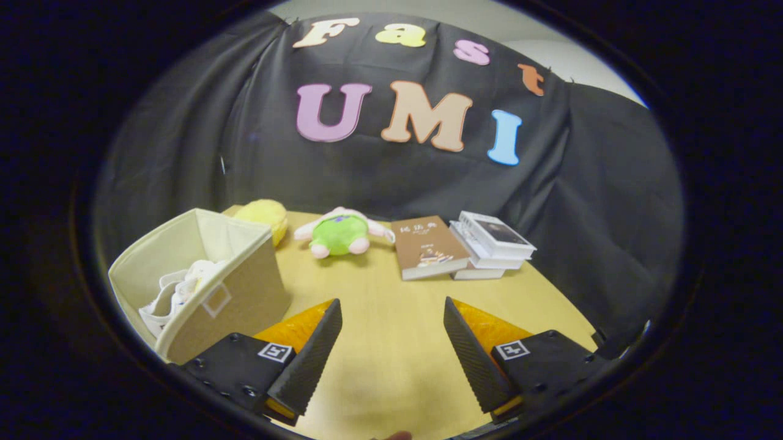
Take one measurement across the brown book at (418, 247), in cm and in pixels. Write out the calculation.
Physical size ≈ 16.9 cm
Edge pixels: (396, 252), (457, 240)
Apparent size = √((457 − 396)² + (252 − 240)²) = 62 px
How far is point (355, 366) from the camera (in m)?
0.229
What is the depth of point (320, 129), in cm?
69.0
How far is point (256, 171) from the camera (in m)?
0.713
